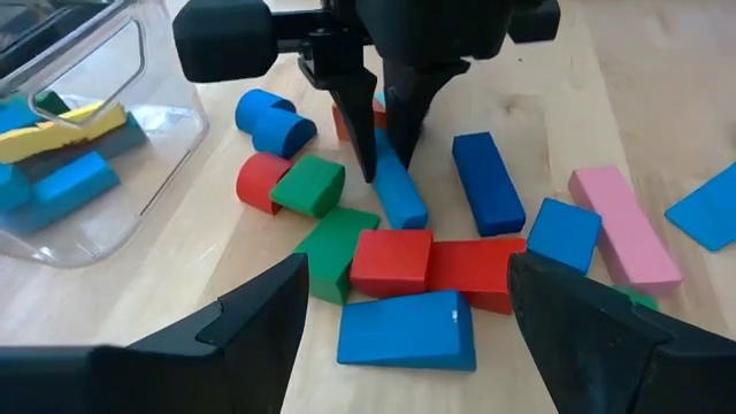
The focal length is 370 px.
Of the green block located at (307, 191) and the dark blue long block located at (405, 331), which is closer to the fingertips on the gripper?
The dark blue long block.
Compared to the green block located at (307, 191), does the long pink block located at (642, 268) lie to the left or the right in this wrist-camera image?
Right.
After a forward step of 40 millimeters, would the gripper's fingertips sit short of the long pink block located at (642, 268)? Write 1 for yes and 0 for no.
1
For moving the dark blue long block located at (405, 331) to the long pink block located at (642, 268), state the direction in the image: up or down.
Up.
